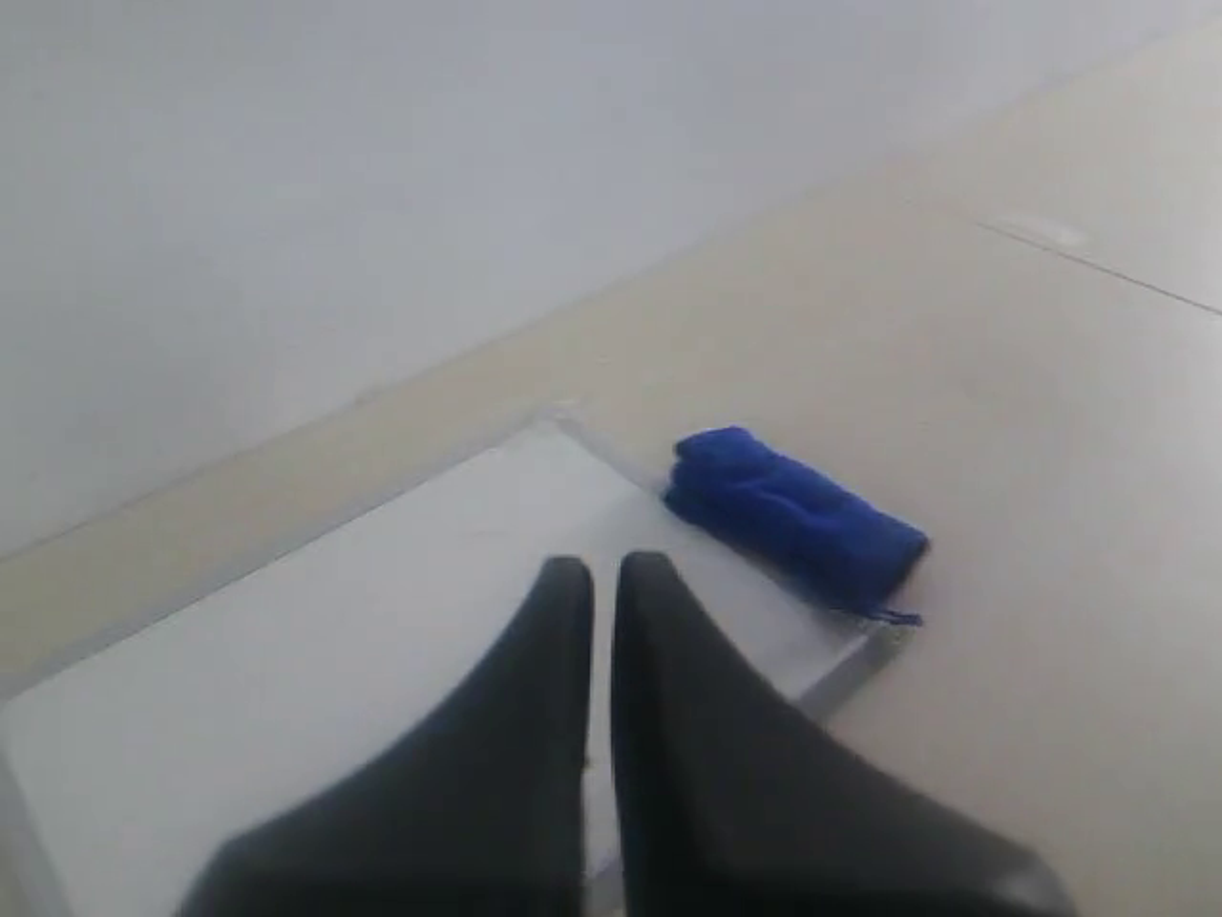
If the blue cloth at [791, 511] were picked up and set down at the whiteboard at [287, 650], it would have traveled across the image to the left.
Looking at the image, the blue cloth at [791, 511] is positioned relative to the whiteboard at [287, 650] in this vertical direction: up.
